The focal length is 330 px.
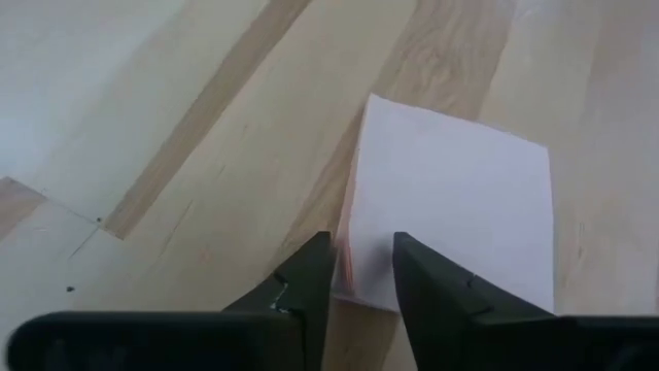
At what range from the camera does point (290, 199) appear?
0.107m

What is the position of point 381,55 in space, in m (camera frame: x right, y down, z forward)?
(0.020, -0.053, 0.133)

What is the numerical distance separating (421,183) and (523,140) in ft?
0.162

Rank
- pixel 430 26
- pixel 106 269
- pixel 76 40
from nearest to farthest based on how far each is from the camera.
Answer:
pixel 106 269
pixel 76 40
pixel 430 26

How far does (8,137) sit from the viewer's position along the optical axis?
3.92 inches

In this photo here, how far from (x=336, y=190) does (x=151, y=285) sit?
0.201 ft

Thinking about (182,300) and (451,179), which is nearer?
(182,300)

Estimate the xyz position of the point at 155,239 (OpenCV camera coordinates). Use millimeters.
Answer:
(-51, 15, 97)

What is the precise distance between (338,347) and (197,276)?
4.5 cm

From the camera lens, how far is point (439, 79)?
0.438 feet

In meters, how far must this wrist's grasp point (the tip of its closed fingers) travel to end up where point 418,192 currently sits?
0.027

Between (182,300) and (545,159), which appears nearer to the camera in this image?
(182,300)

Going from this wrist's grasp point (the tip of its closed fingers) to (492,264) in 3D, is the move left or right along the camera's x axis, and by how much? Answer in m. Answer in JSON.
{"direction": "right", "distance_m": 0.044}

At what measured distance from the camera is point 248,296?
6.4 cm

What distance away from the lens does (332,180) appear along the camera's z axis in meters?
0.112

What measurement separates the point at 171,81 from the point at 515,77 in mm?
136

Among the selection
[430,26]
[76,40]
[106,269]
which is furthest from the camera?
[430,26]

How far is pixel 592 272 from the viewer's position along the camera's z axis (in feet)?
0.382

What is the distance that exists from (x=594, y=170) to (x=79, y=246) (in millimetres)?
182

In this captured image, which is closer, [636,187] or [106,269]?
[106,269]

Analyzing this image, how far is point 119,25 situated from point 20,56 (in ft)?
0.104

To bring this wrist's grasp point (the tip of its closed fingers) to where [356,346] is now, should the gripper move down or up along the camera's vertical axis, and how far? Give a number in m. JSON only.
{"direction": "down", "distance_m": 0.028}

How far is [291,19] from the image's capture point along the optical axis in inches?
5.16

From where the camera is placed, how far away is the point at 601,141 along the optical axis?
0.449ft

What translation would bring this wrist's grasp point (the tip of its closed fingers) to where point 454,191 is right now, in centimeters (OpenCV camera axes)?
(3.3, -1.7, 0.8)

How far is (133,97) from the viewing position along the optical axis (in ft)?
0.361

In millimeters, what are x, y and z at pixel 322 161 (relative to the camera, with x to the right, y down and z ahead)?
(-3, -9, 114)
